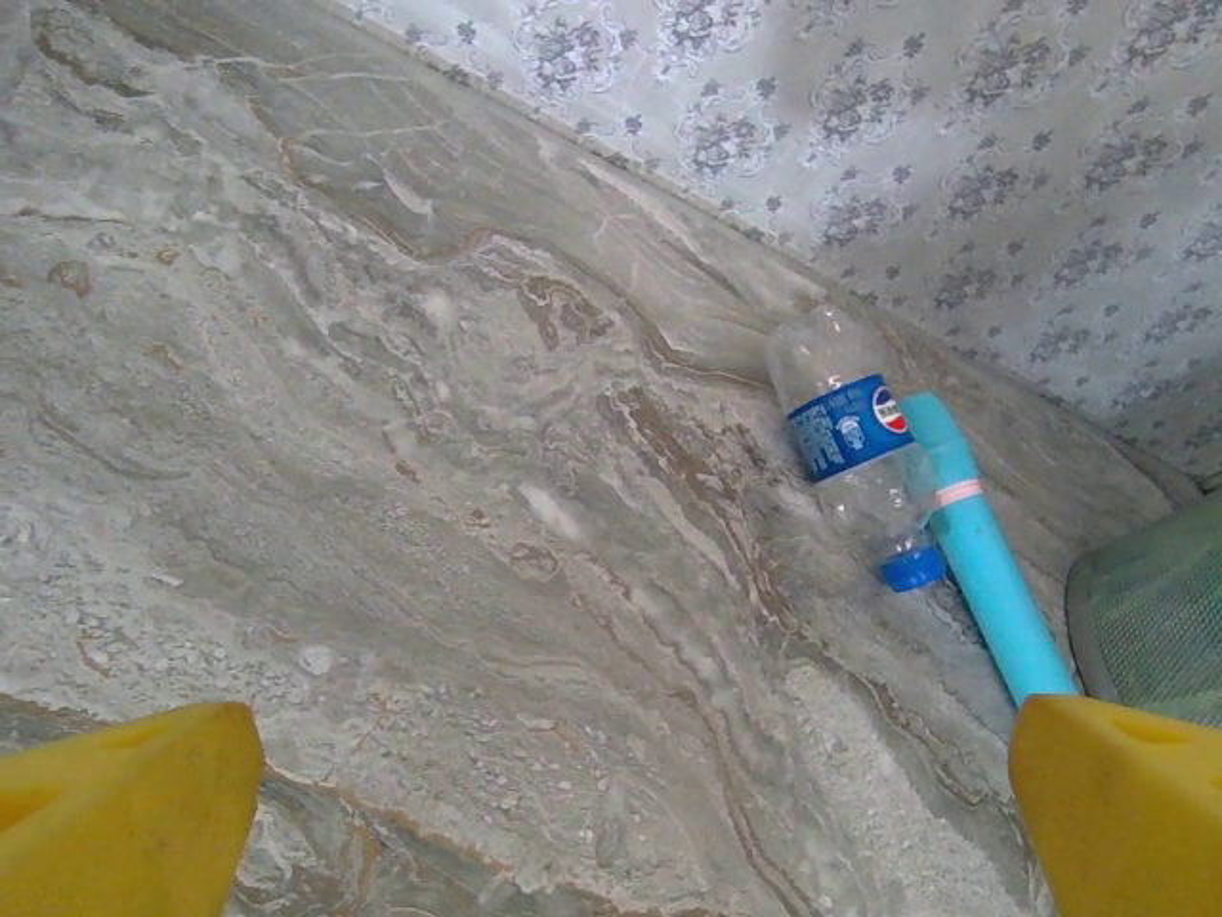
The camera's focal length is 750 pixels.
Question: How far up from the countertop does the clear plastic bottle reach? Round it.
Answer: 6 cm

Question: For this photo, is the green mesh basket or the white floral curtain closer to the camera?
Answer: The green mesh basket

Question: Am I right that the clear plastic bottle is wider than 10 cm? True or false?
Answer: False

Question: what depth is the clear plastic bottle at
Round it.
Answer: 39 cm

